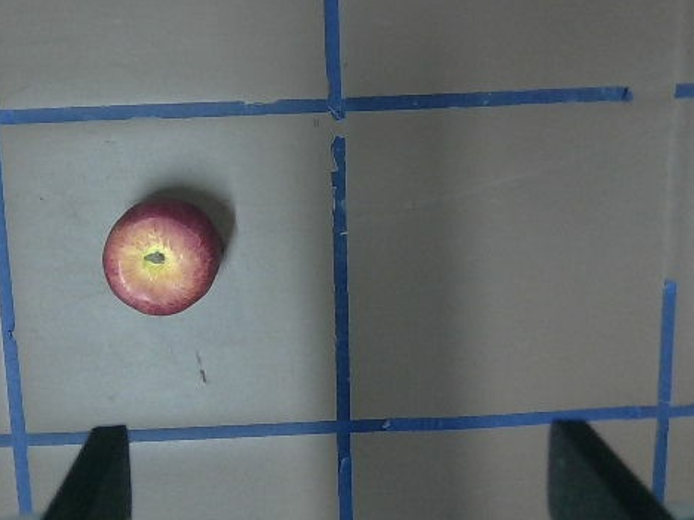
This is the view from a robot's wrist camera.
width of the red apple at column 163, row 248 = 7.5 centimeters.
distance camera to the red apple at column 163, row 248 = 42.6 centimeters.
